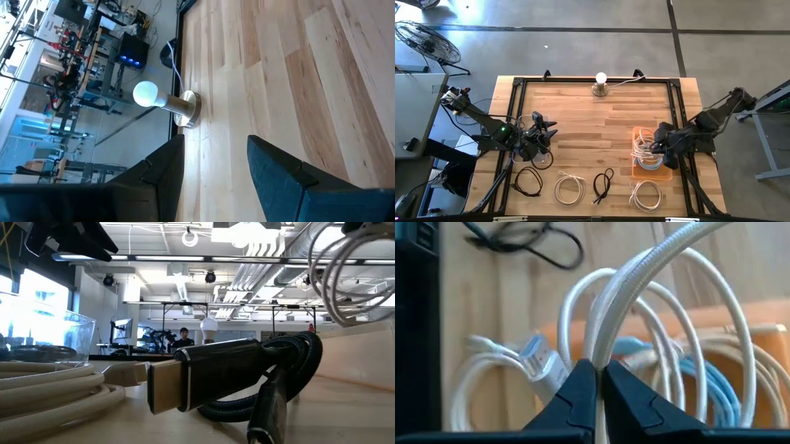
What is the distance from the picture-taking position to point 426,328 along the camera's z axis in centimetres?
38.5

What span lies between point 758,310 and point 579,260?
0.21m

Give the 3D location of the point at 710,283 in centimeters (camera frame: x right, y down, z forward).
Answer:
(13.1, -5.6, 31.7)

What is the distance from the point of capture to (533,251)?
1.196 feet

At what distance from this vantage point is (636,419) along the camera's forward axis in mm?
64

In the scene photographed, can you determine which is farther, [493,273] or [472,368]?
[493,273]

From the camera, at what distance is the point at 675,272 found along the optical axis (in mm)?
326

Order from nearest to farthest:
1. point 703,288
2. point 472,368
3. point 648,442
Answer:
point 648,442 → point 703,288 → point 472,368

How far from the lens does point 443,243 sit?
1.320 ft

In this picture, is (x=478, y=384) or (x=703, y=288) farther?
(x=478, y=384)

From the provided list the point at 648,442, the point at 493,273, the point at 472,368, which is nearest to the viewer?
the point at 648,442

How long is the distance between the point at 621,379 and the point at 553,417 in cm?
3.0

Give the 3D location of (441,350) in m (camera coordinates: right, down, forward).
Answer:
(-0.211, 0.025, 0.376)

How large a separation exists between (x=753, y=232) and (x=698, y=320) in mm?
132

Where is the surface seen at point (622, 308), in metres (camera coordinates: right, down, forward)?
(0.010, -0.008, 0.097)

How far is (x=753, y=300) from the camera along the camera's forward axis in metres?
0.30

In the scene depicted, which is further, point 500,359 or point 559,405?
point 500,359

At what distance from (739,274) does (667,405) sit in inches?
11.54

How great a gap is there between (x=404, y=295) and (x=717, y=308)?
1.397 ft

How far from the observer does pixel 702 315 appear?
0.916ft

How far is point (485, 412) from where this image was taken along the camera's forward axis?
1.144ft

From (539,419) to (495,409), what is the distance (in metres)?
0.32

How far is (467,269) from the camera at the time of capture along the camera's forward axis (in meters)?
0.39
